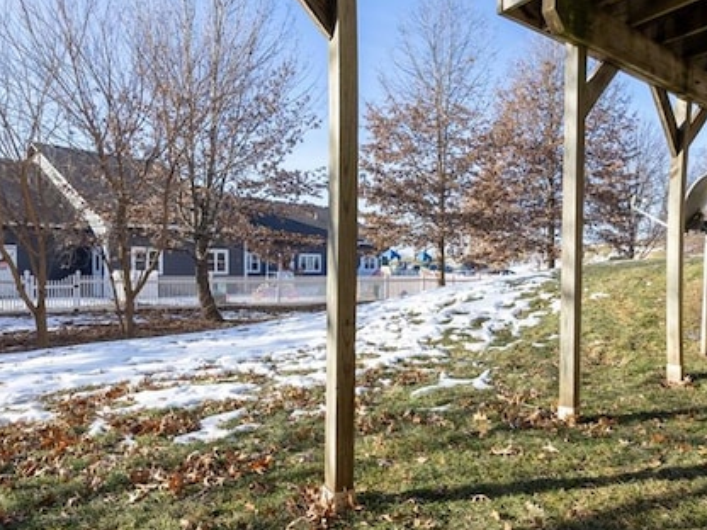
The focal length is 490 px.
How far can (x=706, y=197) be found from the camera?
17.0ft

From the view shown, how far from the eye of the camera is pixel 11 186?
37.6 ft

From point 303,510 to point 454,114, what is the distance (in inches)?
671

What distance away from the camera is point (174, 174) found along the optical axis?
12012 millimetres

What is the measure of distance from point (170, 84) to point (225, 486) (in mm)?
10521

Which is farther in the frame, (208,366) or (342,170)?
(208,366)

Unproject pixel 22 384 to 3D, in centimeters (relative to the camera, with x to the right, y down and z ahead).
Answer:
(-375, 138, 593)

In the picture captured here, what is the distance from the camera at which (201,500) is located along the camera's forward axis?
2806mm

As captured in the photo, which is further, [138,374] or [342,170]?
[138,374]

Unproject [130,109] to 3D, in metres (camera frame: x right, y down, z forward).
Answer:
(-4.66, -3.27, 10.84)

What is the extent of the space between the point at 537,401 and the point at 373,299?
48.1 ft

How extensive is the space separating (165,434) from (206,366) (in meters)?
2.78

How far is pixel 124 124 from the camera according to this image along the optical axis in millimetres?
10815

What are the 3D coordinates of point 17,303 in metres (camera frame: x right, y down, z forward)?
(-10.08, 1.18, 15.75)

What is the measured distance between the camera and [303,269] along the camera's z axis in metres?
27.4

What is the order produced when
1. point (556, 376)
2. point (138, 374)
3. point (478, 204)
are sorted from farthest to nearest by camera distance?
point (478, 204)
point (138, 374)
point (556, 376)

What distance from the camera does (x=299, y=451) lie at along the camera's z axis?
3.45 m

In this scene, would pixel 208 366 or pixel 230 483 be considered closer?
pixel 230 483

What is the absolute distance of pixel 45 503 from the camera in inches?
114

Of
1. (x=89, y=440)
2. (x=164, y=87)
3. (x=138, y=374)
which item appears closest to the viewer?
(x=89, y=440)

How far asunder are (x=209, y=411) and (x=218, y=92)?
387 inches

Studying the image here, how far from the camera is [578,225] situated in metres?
3.66

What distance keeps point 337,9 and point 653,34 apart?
3.22 metres
